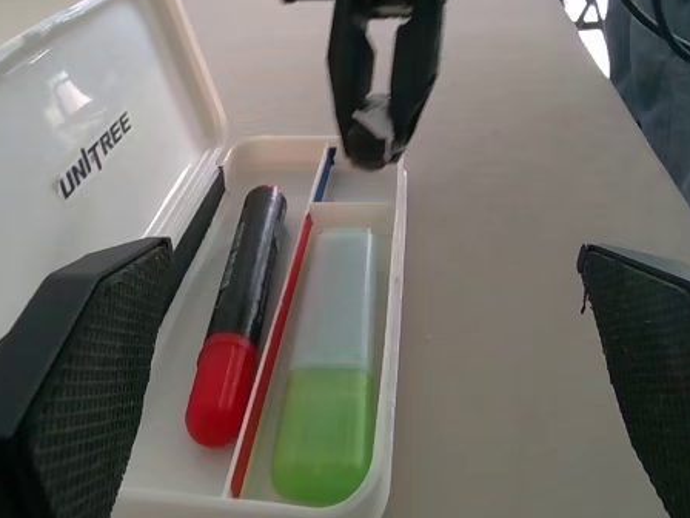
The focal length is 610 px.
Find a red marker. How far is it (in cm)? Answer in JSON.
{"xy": [241, 307], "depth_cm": 19.8}
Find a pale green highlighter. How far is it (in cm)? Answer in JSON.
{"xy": [333, 369], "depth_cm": 17.9}
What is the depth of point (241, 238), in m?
0.229
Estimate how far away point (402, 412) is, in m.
0.178
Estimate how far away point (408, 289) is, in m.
0.220
